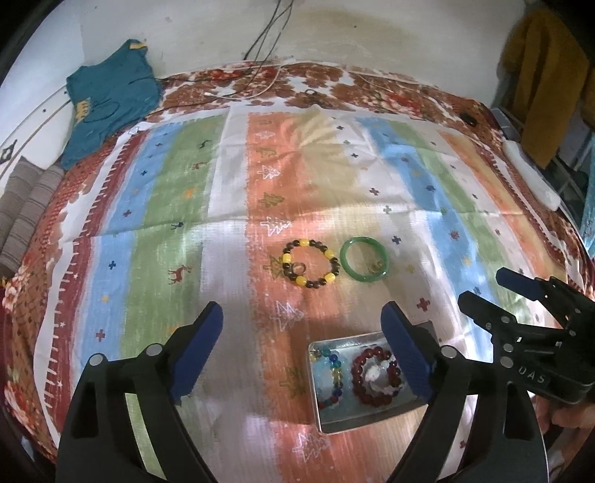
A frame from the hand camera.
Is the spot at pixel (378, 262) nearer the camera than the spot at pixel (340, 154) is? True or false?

true

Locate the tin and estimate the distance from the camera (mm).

(363, 412), 204 mm

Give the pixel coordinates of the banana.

I can't find the banana in this picture.

